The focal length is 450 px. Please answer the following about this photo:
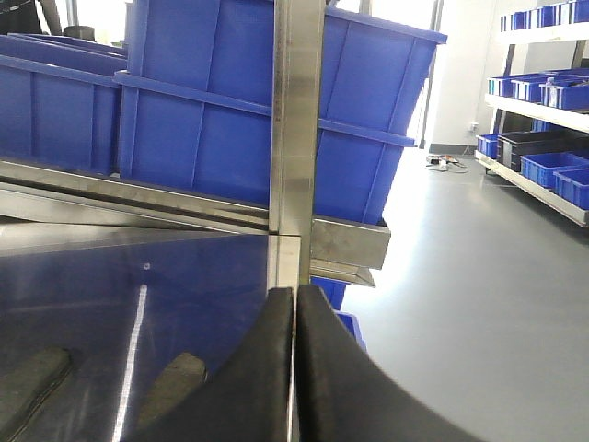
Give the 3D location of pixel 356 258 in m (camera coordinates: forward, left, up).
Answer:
(0.755, -0.100, -0.088)

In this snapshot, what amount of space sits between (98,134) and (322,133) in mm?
381

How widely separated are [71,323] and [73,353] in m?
0.047

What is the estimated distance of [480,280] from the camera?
105.26 inches

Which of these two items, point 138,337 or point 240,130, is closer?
point 138,337

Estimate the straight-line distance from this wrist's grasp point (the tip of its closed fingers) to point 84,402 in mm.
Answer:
300

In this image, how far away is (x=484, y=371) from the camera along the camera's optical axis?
1.901 m

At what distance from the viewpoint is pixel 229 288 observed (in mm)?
519

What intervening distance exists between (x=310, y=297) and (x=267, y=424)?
49 mm

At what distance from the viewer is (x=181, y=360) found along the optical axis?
374mm

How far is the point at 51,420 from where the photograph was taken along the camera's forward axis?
1.071 ft

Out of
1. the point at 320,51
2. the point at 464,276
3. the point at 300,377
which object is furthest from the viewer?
the point at 464,276

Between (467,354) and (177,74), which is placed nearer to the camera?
(177,74)

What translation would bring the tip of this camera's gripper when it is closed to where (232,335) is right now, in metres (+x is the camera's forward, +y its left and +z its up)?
(0.316, 0.062, -0.095)

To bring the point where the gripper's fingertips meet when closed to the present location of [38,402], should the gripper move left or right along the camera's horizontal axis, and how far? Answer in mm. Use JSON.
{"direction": "left", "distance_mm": 190}

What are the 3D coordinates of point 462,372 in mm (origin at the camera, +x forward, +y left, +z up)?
(1890, -683, -690)

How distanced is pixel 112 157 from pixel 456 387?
63.02 inches

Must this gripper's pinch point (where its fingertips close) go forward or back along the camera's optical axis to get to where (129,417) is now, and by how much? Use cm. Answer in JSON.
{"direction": "forward", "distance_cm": 21.2}

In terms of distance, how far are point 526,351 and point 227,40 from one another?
78.30 inches

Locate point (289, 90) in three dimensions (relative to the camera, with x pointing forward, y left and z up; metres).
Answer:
(0.620, 0.010, 0.157)

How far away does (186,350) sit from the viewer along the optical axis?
41.1 centimetres

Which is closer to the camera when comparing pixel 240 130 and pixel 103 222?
pixel 103 222

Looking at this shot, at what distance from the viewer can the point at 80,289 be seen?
49.6 centimetres

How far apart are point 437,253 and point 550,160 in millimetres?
1680

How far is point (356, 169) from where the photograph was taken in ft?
2.474

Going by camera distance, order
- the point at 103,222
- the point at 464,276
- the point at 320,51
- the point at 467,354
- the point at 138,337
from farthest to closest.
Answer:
1. the point at 464,276
2. the point at 467,354
3. the point at 103,222
4. the point at 320,51
5. the point at 138,337

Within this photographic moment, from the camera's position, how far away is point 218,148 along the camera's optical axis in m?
0.739
